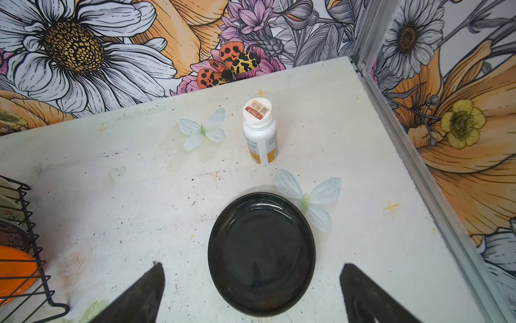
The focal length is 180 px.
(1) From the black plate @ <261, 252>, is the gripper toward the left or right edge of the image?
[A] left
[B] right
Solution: A
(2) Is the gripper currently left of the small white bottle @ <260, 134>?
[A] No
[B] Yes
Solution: B
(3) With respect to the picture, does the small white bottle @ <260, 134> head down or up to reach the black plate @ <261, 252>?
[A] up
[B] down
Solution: B
